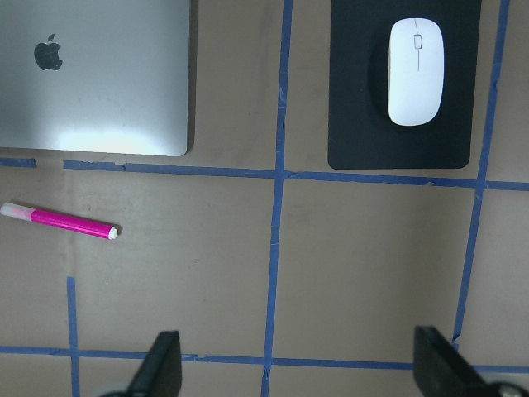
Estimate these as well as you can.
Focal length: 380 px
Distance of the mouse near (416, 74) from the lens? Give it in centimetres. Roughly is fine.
41 cm

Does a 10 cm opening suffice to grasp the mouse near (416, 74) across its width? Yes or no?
Yes

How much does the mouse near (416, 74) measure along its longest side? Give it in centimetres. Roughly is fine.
11 cm

